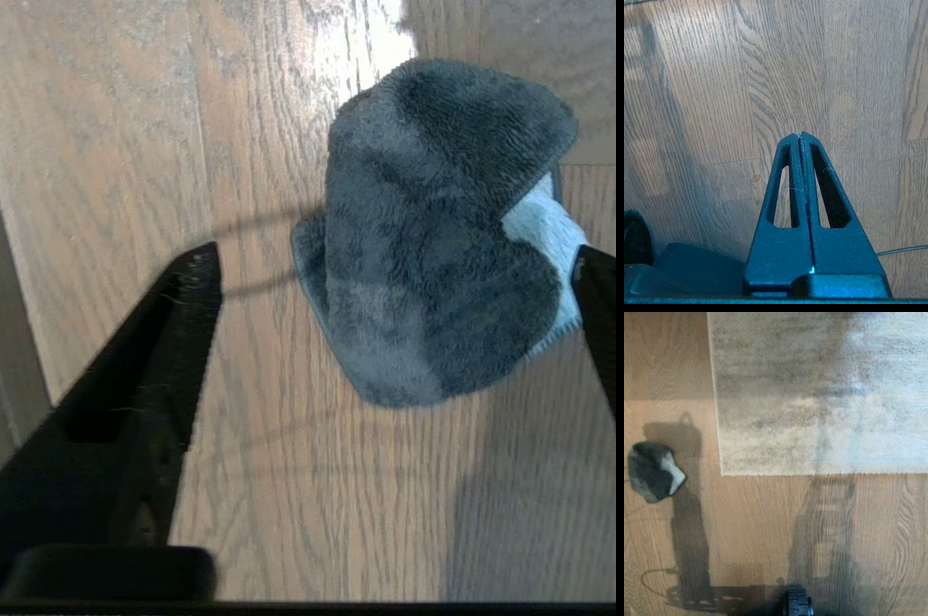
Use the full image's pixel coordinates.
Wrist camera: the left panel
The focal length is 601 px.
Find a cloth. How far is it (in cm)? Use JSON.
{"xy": [431, 231], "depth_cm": 24.3}
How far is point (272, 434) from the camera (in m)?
0.349
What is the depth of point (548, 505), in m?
0.341
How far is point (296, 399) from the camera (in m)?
0.337
